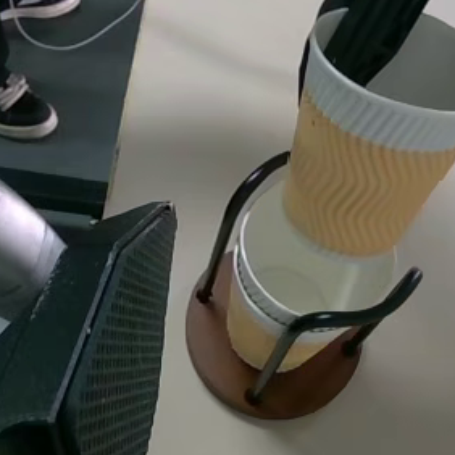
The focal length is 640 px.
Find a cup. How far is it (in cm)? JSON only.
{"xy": [376, 146], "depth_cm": 21.2}
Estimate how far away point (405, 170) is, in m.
0.220
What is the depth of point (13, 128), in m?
1.187
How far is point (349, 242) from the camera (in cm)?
25.6
